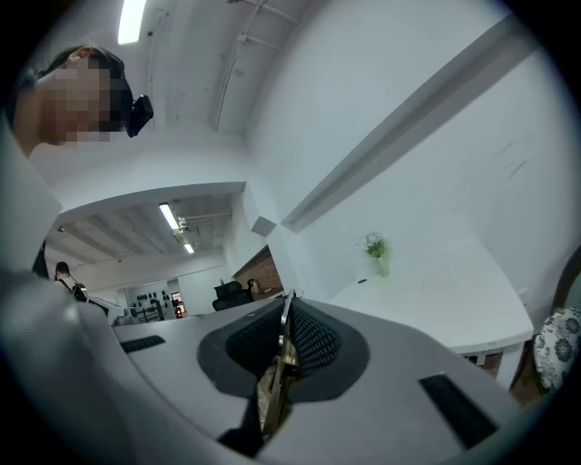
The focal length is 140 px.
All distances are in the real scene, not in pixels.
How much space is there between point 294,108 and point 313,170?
651 millimetres

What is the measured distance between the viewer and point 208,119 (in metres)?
1.713

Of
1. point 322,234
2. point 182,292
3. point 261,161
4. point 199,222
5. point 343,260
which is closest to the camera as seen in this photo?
point 343,260

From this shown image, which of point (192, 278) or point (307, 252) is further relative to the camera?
point (192, 278)

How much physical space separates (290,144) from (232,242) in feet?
14.127

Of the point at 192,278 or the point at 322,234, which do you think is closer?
the point at 322,234

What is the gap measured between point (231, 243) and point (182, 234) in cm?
185.7

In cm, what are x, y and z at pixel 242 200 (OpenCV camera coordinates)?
(-69.2, -45.7, 193.8)

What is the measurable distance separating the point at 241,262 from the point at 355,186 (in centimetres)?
384.2

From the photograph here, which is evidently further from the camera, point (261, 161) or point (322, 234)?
point (261, 161)

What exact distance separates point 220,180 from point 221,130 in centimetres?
107.0

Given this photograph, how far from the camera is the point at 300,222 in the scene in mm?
1513

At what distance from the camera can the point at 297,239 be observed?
1.580m

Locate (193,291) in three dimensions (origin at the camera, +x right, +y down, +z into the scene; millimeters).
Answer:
(-4497, 2849, 5360)

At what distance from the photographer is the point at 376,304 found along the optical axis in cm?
51.9

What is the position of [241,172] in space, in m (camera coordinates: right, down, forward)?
(-0.660, -0.817, 1.752)

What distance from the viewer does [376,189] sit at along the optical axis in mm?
788

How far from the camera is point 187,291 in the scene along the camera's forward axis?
5.233 metres

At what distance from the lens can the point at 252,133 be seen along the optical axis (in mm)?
1759

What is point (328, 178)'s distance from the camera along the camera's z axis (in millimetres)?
949

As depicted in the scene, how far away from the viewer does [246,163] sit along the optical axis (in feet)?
6.055

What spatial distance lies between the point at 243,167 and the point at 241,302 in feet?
6.007

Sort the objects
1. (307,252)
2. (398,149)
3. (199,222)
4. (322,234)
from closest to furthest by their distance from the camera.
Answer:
(398,149), (322,234), (307,252), (199,222)
